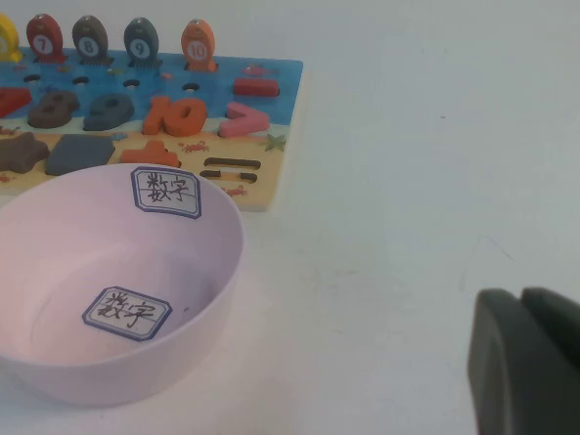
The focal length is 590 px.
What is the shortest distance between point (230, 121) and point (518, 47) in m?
0.261

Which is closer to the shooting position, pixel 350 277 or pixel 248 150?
pixel 350 277

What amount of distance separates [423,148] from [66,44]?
30.2 cm

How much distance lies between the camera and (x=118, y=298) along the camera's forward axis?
28.9cm

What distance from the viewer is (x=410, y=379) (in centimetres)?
25.4

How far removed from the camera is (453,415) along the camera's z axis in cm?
24.0

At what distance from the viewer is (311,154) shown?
381 mm

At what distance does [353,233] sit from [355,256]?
0.018 m

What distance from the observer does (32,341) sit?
0.270 metres

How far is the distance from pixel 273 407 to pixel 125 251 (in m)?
0.119

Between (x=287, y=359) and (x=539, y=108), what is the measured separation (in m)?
0.273

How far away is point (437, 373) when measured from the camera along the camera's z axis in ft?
0.839

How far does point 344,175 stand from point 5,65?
0.282 m

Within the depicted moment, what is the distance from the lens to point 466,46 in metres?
0.496

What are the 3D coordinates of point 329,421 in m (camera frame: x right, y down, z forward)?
(0.016, 0.083, 0.239)

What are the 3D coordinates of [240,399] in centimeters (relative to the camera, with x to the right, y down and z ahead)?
(-2.1, 7.6, 24.7)

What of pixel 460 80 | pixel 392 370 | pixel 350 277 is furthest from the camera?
pixel 460 80

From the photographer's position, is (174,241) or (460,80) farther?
(460,80)

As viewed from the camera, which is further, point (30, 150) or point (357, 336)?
point (30, 150)

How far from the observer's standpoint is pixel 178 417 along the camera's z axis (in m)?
0.242

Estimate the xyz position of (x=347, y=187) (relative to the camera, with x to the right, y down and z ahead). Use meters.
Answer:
(0.035, -0.018, 0.355)

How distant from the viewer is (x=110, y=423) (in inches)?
9.46

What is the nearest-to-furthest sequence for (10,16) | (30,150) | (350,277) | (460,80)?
(350,277)
(30,150)
(460,80)
(10,16)
